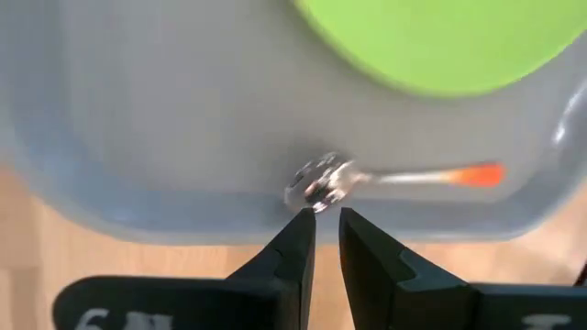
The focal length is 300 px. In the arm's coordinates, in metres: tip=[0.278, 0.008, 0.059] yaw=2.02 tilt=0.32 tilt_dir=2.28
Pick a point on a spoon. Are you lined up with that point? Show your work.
Spoon: pixel (328, 177)
Where the gripper would land: (279, 172)
Offset right in the picture ≈ 0.027 m
Offset up in the picture ≈ -0.003 m
Picture right, in the arm's axes = (cos(yaw), sin(yaw)) = (cos(2.02), sin(2.02)) = (-0.434, 0.901)
Picture up, in the arm's axes = (-sin(yaw), cos(yaw)) = (-0.901, -0.434)
Move = offset right * picture right + offset up * picture up = 0.027 * (-0.434, 0.901) + (-0.003) * (-0.901, -0.434) = (-0.009, 0.026) m
New position = tip + move = (0.278, 0.008) + (-0.009, 0.026) = (0.269, 0.034) m
Length of the move = sqrt((-0.009)^2 + 0.026^2) = 0.028 m
Lined up (within 0.02 m)? 0.028 >= 0.02, so no
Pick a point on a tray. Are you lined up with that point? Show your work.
Tray: pixel (176, 99)
Where the gripper would land: (279, 172)
Offset right in the picture ≈ -0.051 m
Offset up in the picture ≈ 0.042 m
Picture right, in the arm's axes = (cos(yaw), sin(yaw)) = (cos(2.02), sin(2.02)) = (-0.434, 0.901)
Picture up, in the arm's axes = (-sin(yaw), cos(yaw)) = (-0.901, -0.434)
Move = offset right * picture right + offset up * picture up = -0.051 * (-0.434, 0.901) + 0.042 * (-0.901, -0.434) = (-0.016, -0.064) m
New position = tip + move = (0.278, 0.008) + (-0.016, -0.064) = (0.262, -0.056) m
Length of the move = sqrt((-0.016)^2 + (-0.064)^2) = 0.066 m
Lined up (within 0.02 m)? 0.066 >= 0.02, so no
